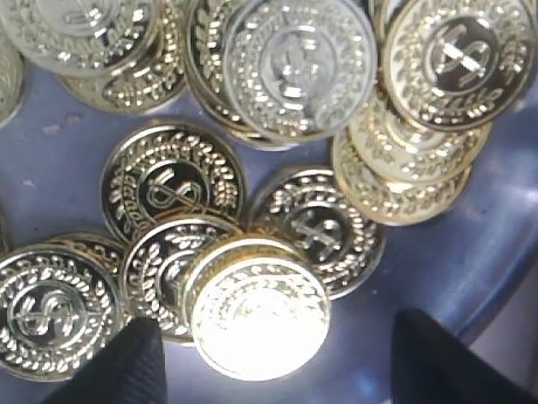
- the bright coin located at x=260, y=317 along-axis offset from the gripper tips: 1.9 cm
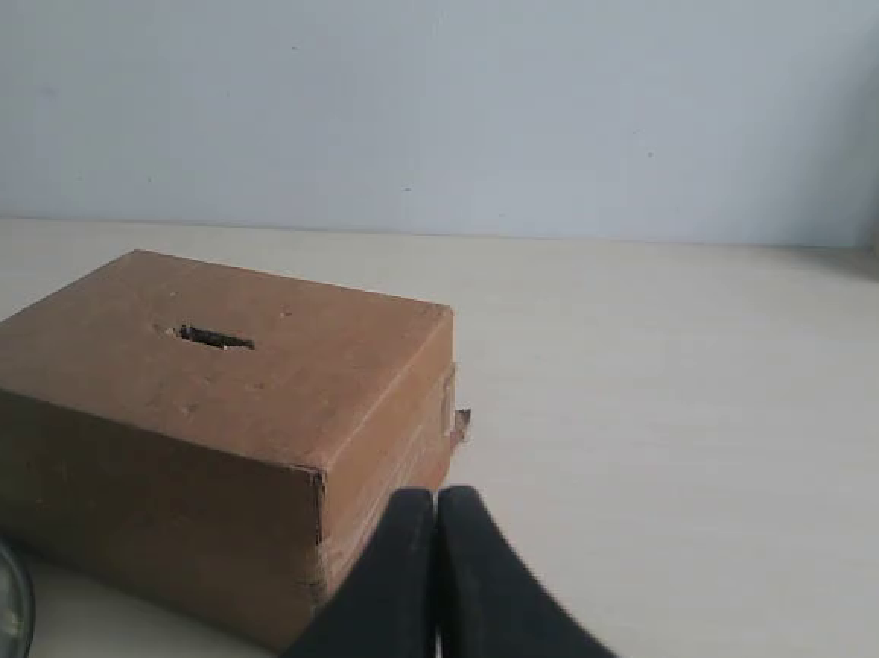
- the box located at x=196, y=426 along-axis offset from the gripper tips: 15.7 cm
